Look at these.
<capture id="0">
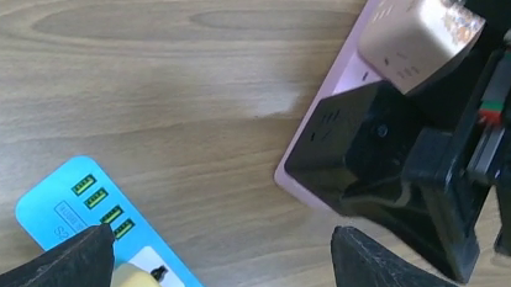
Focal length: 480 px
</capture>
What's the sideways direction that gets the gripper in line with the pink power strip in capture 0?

right

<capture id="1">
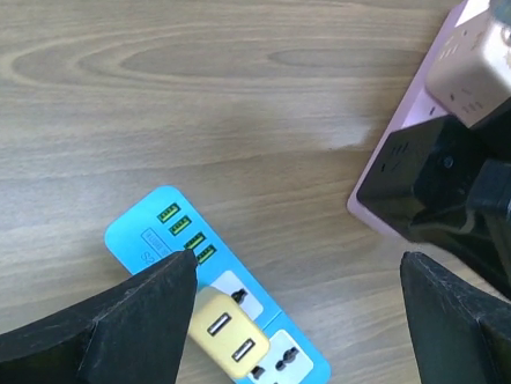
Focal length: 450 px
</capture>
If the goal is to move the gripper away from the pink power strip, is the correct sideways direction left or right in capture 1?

left

